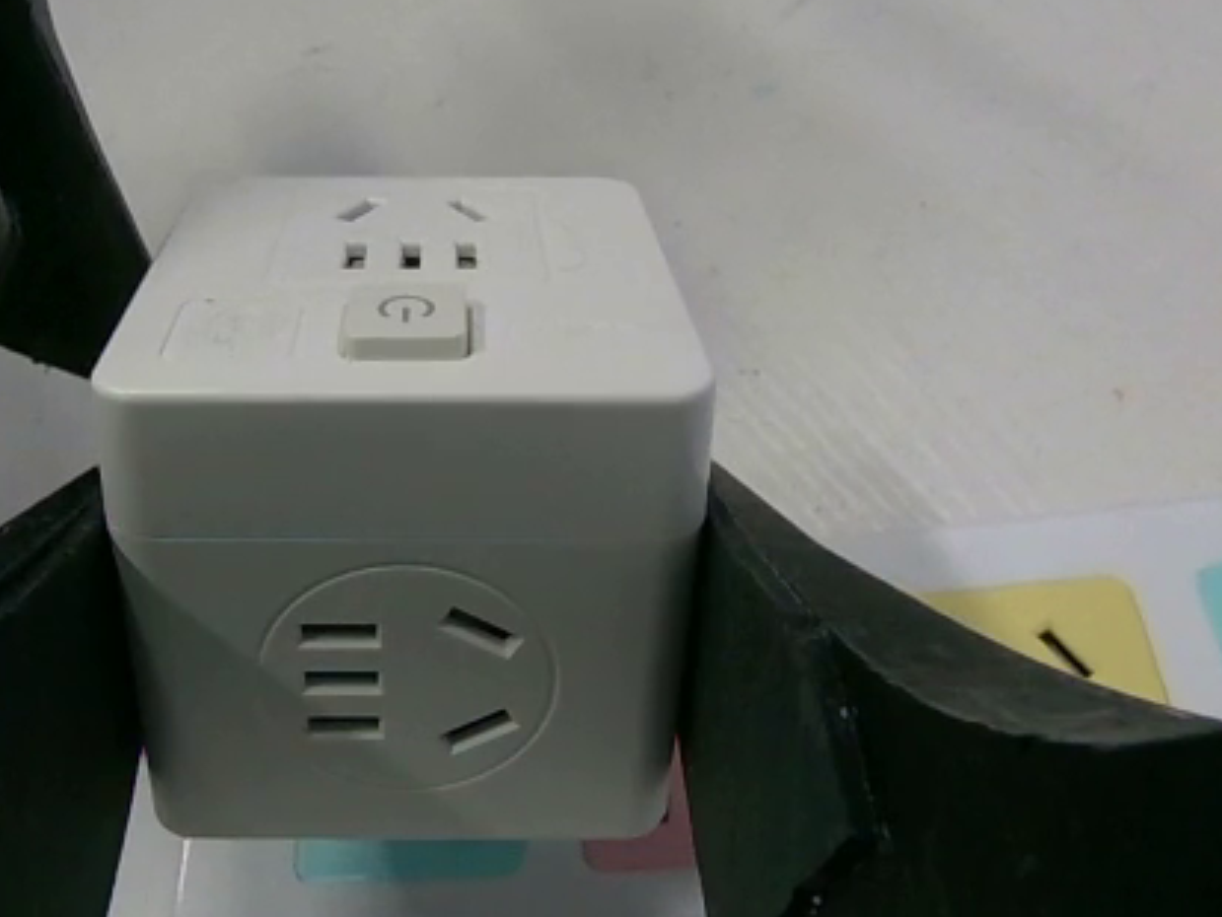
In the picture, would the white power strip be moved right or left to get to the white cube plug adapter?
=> Left
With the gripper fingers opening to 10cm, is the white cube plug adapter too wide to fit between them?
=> Nope
